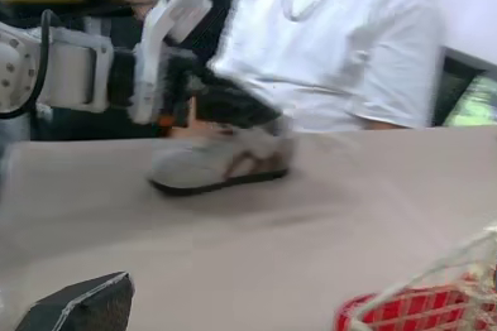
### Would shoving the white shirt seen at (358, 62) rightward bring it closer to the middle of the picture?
no

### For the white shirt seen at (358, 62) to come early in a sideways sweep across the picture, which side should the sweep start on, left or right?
right

